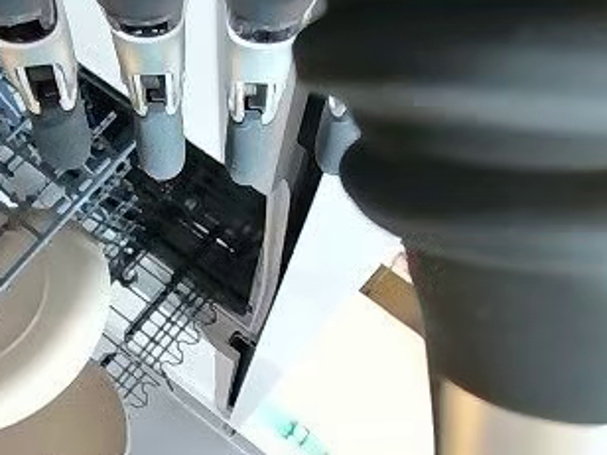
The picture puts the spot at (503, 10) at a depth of 5.9cm.
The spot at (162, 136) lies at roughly 16.5cm from the camera.
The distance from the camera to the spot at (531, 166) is 6.6cm.
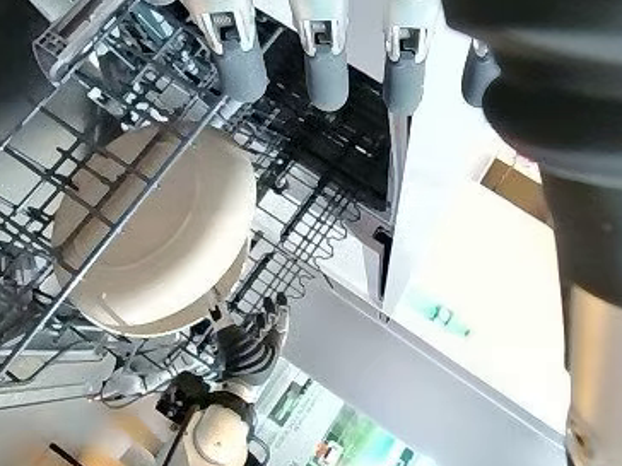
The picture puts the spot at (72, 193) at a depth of 42.6cm.
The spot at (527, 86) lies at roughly 6.7cm from the camera.
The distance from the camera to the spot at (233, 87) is 16.9cm.
